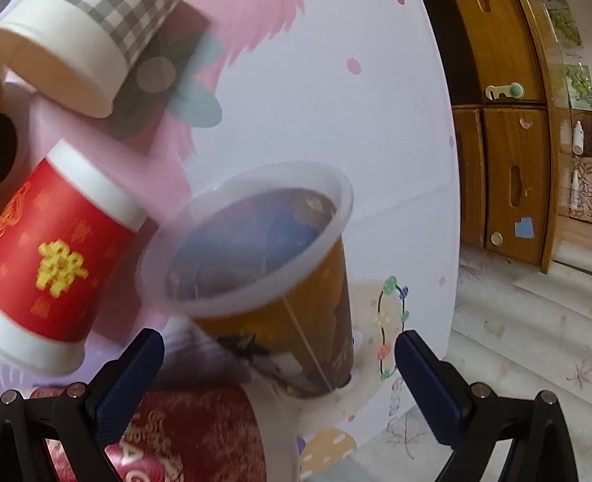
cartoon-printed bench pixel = 380,95
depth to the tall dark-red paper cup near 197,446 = 10.5cm
